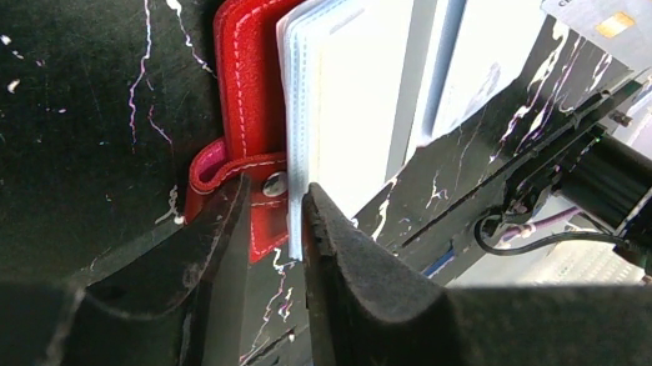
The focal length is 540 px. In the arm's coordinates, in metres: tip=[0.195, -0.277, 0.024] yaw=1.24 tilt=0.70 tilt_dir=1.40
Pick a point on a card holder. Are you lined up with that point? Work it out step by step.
Card holder: at (247, 153)
Going straight down, the gripper lands at: (271, 184)
Offset right in the image ≈ -0.005 m
Offset up in the image ≈ 0.014 m
Image right, in the arm's axes = (cos(yaw), sin(yaw)) = (cos(1.24), sin(1.24)) = (0.325, 0.946)
Image up, in the arm's axes = (-sin(yaw), cos(yaw)) = (-0.946, 0.325)
Move = offset right * image right + offset up * image up = -0.005 * (0.325, 0.946) + 0.014 * (-0.946, 0.325) = (-0.015, 0.000) m
Goal = tip + move = (0.195, -0.277) + (-0.015, 0.000) = (0.180, -0.277) m
Distance to move = sqrt((-0.015)^2 + 0.000^2) = 0.015 m
Lined up (within 0.02 m)? 0.015 < 0.02, so yes
